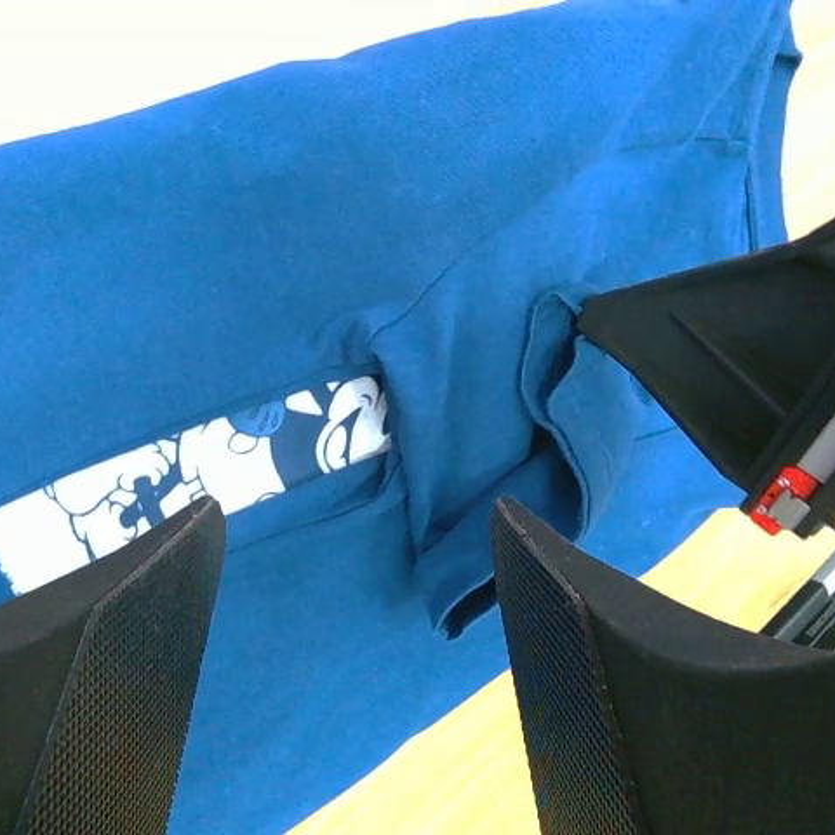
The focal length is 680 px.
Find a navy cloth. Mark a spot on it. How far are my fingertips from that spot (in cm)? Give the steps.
Where the fingertips would meet: pixel (352, 511), depth ≈ 14.9 cm
Navy cloth: pixel (399, 216), depth ≈ 20.5 cm
Ahead = object depth - fingertip depth = 20.5 - 14.9 = 5.6 cm
Right of the fingertips ≈ 1.2 cm
Down from the fingertips ≈ -8.2 cm
Total distance = √(ahead² + right² + down²) = √(5.6² + 1.2² + (-8.2)²) = 10.0 cm
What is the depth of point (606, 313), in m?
0.218
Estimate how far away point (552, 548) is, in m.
0.110
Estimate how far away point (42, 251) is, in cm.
17.5
